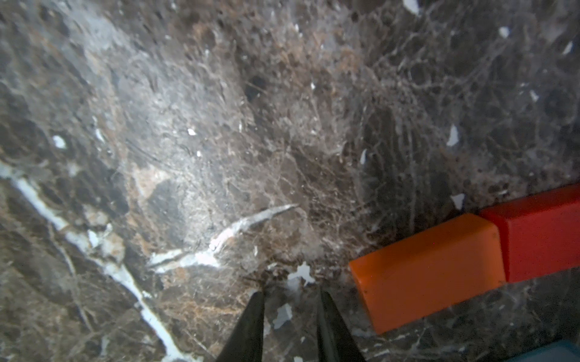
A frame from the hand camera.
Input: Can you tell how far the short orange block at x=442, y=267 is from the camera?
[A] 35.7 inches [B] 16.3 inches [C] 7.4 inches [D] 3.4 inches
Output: D
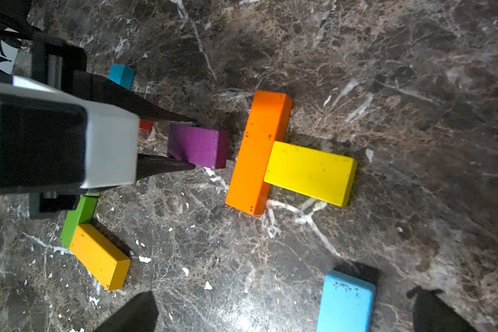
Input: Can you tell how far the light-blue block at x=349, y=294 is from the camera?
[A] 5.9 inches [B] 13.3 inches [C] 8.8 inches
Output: A
